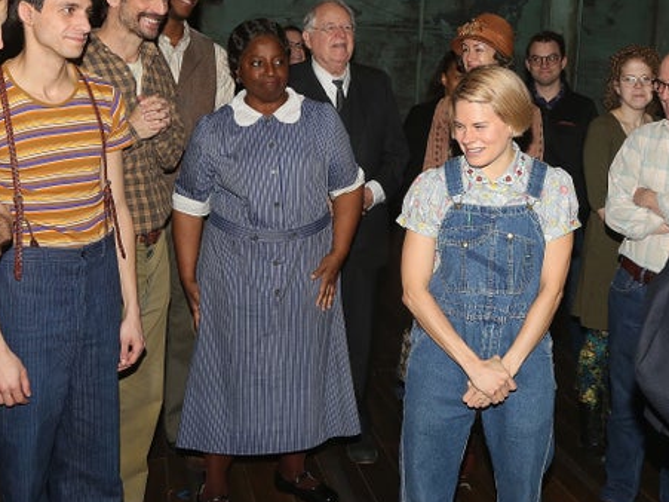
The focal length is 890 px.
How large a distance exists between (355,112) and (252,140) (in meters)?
0.91

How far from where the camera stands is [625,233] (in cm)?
338

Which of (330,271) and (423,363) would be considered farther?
(330,271)

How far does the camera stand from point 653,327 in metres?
2.25

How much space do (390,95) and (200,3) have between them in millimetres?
4639

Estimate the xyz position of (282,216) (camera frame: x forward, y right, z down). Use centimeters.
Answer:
(339, -20, -13)

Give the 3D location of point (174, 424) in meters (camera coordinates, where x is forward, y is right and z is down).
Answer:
(4.26, -0.76, 0.82)

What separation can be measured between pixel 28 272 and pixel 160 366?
100 cm

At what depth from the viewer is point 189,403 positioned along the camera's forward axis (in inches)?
139

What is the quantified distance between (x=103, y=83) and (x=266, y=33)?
0.84 metres

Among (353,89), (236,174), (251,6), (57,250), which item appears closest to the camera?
(57,250)

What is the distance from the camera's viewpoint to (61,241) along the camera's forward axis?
2665 millimetres

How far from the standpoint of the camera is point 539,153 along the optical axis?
3940 millimetres

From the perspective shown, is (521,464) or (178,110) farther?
(178,110)

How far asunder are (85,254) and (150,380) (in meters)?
0.90

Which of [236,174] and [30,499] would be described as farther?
[236,174]

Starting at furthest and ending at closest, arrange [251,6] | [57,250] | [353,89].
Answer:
[251,6] > [353,89] > [57,250]

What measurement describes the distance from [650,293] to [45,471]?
73.1 inches

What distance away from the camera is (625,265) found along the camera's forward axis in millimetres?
3450

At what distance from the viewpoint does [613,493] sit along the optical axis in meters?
3.63

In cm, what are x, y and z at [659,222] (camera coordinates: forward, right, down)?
(328, 121, -11)

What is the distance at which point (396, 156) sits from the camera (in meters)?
4.25

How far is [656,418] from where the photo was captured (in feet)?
7.95
